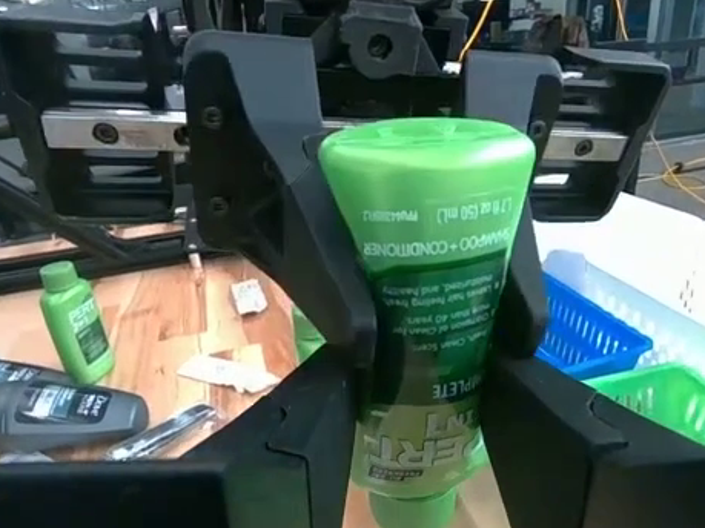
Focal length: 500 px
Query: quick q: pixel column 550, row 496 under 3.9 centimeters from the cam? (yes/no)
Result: No
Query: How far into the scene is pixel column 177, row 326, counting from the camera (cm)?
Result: 47.3 centimeters
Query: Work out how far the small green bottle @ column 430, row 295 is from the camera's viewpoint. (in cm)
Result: 8.7 centimeters
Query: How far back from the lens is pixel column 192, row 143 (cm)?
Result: 12.3 centimeters
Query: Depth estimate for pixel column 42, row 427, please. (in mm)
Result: 315 millimeters
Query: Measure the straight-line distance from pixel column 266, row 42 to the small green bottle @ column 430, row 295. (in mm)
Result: 73 millimeters
